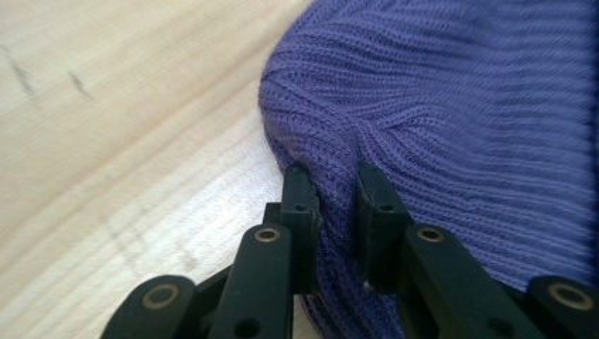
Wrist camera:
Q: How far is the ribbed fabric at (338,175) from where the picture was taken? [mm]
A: 94 millimeters.
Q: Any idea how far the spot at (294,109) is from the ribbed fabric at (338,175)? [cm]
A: 3 centimeters.
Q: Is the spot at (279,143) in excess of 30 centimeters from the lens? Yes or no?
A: No.
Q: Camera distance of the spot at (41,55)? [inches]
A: 6 inches.
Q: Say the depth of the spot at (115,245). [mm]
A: 131 millimeters.
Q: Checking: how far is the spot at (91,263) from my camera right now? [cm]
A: 13 centimeters.
